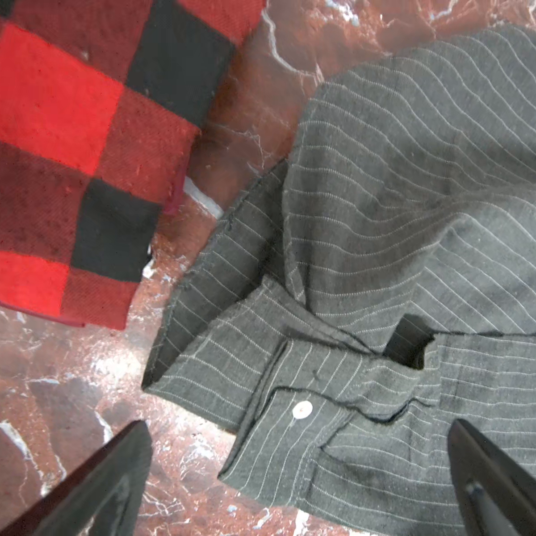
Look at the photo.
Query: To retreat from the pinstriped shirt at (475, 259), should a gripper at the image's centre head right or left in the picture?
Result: left
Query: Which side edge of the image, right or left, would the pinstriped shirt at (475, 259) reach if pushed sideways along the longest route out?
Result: left
